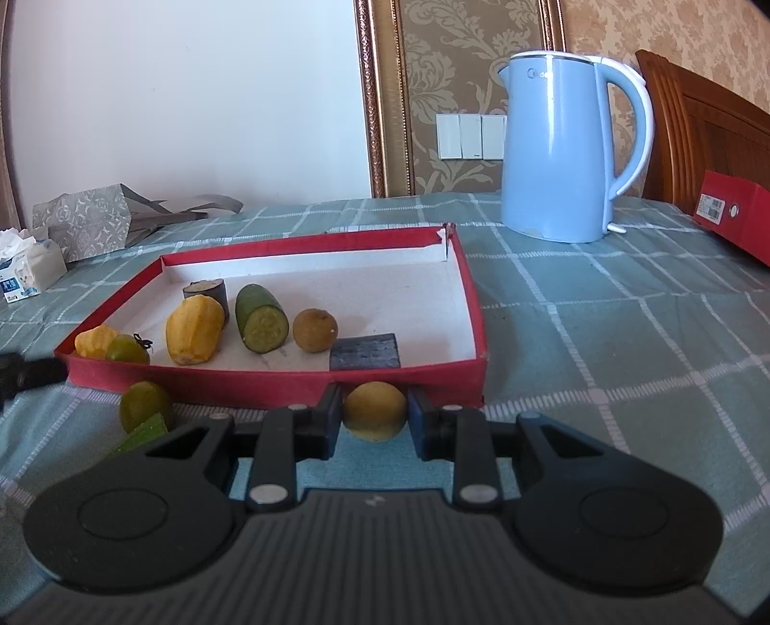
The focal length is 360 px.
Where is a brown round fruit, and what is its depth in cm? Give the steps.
Location: (315, 331)
Edge pixels: (292, 330), (338, 330)
Apparent size = 338 - 292 = 46 px
Real size ≈ 3.1 cm
Depth = focal length × real size / apparent size = 360 × 3.1 / 46 = 24.3 cm
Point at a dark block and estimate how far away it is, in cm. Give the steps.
Location: (365, 352)
Edge pixels: (329, 353), (398, 350)
Apparent size = √((398 - 329)² + (353 - 350)²) = 69 px
Real size ≈ 3.5 cm
Depth = focal length × real size / apparent size = 360 × 3.5 / 69 = 18.3 cm
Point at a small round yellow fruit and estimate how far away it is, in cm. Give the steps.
Location: (375, 410)
Edge pixels: (375, 381), (375, 441)
Apparent size = 441 - 381 = 60 px
Real size ≈ 2.3 cm
Depth = focal length × real size / apparent size = 360 × 2.3 / 60 = 13.8 cm
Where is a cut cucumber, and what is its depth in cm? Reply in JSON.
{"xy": [261, 325], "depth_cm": 23.3}
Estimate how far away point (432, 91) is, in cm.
59.0
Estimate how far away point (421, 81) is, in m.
0.582
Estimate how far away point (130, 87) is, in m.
0.647
